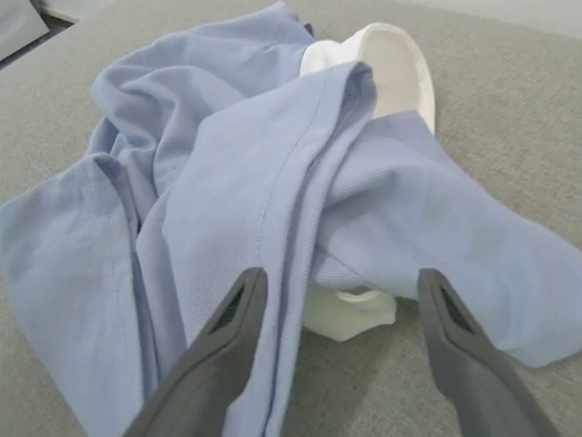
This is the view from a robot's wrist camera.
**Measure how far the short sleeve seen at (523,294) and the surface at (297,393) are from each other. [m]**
0.100 metres

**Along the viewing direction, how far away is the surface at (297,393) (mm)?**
167 millimetres

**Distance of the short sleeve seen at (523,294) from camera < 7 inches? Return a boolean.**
True

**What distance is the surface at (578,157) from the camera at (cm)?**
20.2 centimetres

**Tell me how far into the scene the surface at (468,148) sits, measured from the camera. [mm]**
222 millimetres

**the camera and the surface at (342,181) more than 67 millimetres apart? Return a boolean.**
True

